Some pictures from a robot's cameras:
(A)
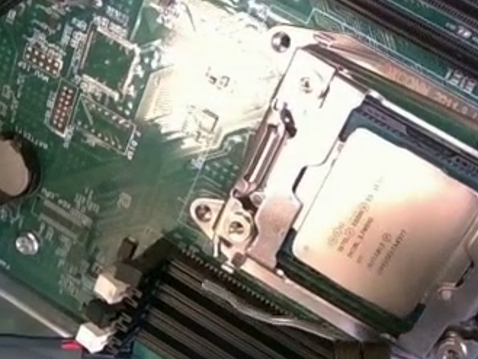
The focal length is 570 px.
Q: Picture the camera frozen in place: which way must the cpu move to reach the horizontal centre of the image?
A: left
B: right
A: A
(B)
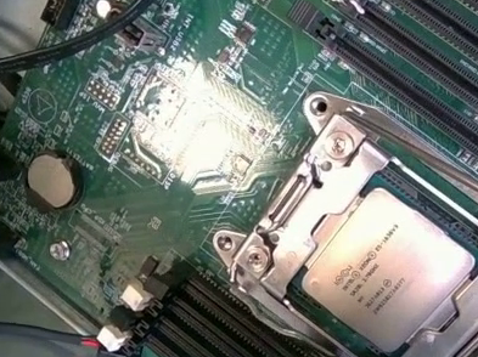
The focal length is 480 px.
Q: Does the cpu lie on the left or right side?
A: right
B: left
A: A
